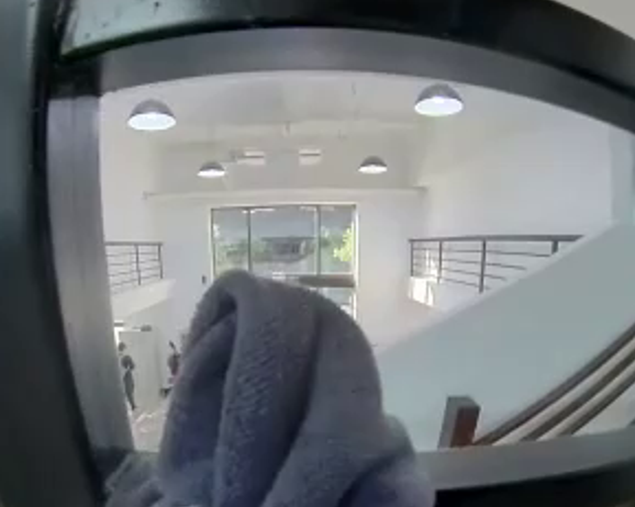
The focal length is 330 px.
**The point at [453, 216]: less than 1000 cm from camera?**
yes

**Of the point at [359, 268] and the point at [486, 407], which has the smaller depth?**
point at [486, 407]

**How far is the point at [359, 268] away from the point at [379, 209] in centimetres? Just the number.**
131

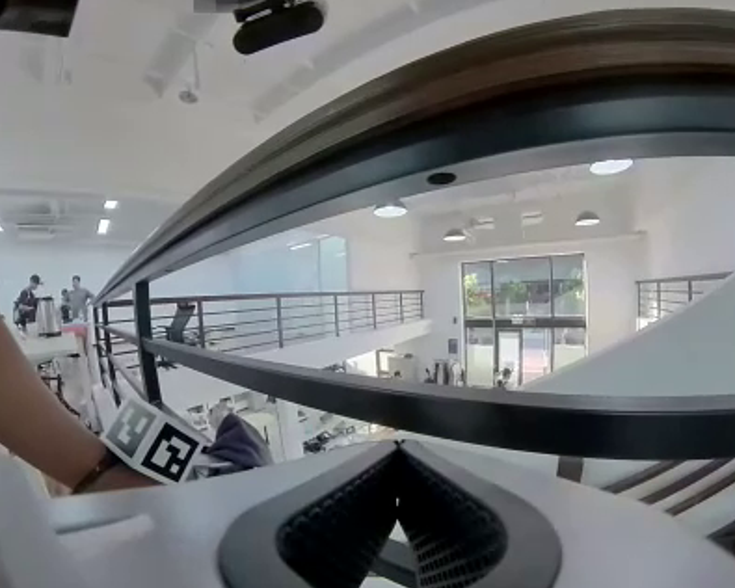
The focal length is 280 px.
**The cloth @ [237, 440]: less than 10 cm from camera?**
no

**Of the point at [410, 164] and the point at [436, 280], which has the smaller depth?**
point at [410, 164]

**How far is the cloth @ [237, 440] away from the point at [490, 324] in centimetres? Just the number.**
733

